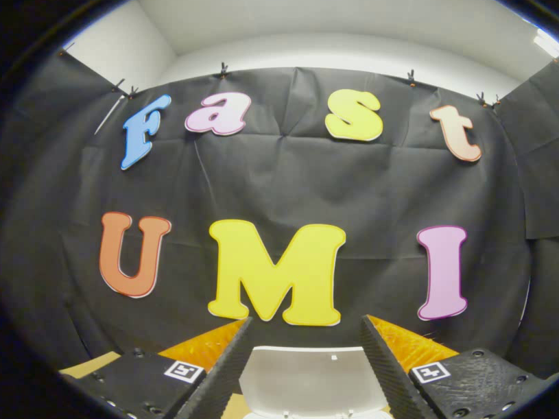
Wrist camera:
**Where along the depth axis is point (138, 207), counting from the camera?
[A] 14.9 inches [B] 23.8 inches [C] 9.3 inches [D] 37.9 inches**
B

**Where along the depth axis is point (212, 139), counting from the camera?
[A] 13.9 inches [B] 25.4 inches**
B

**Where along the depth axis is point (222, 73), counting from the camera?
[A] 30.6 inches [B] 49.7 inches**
A

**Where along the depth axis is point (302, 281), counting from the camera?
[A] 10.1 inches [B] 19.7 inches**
B

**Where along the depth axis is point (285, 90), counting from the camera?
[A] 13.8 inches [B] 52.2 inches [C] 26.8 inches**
C

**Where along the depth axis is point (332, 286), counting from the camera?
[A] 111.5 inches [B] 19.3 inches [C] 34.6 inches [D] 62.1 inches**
B

